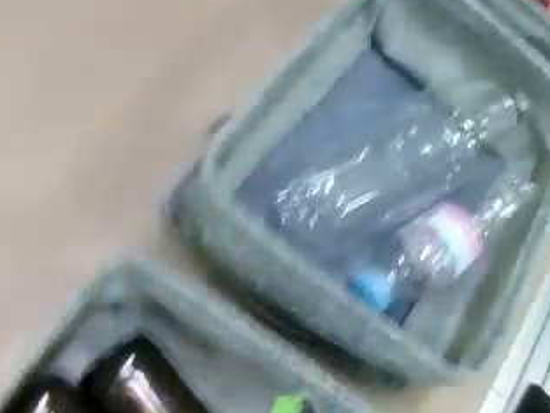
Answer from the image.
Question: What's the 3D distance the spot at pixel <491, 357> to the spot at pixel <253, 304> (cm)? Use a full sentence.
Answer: The vector from the spot at pixel <491, 357> to the spot at pixel <253, 304> has a length of 16.5 cm.

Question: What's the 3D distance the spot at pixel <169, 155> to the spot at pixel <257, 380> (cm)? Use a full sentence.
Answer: The vector from the spot at pixel <169, 155> to the spot at pixel <257, 380> has a length of 17.7 cm.

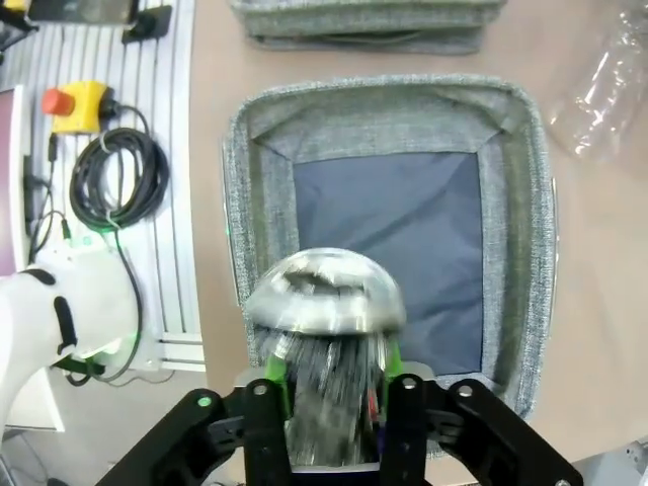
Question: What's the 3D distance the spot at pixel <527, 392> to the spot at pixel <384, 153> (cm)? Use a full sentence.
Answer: The vector from the spot at pixel <527, 392> to the spot at pixel <384, 153> has a length of 23.1 cm.

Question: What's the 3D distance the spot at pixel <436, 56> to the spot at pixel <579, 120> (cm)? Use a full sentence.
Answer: The vector from the spot at pixel <436, 56> to the spot at pixel <579, 120> has a length of 16.0 cm.

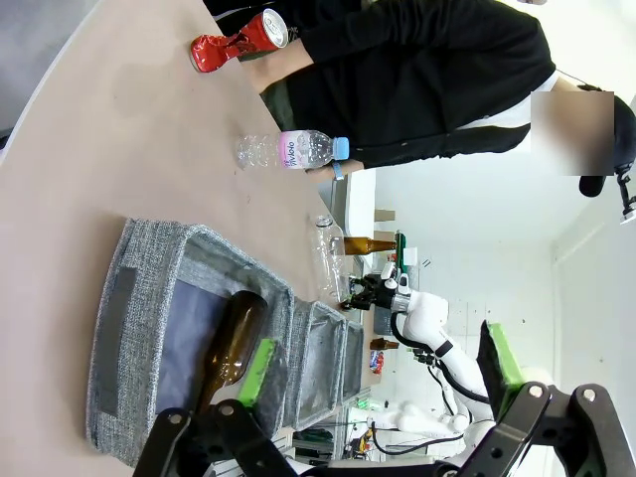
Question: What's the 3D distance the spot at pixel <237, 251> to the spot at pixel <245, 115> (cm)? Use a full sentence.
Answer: The vector from the spot at pixel <237, 251> to the spot at pixel <245, 115> has a length of 29.2 cm.

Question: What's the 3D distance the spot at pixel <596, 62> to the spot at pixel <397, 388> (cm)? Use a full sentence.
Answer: The vector from the spot at pixel <596, 62> to the spot at pixel <397, 388> has a length of 320.1 cm.

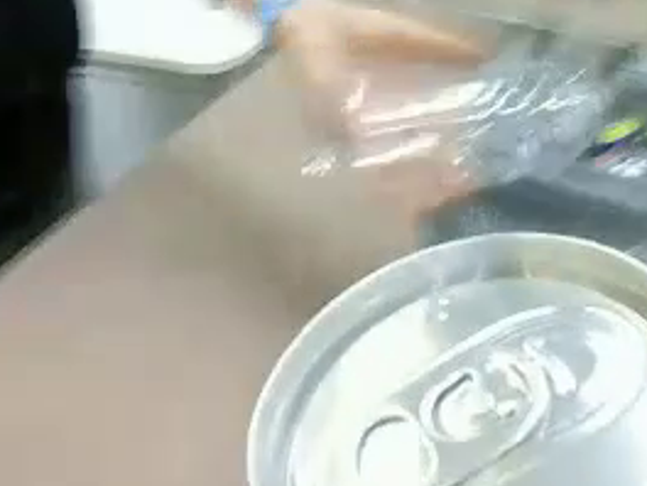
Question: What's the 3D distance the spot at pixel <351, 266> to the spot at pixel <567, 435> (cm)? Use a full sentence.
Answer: The vector from the spot at pixel <351, 266> to the spot at pixel <567, 435> has a length of 64.7 cm.

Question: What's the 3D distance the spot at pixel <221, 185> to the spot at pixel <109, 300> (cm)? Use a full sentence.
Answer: The vector from the spot at pixel <221, 185> to the spot at pixel <109, 300> has a length of 21.2 cm.

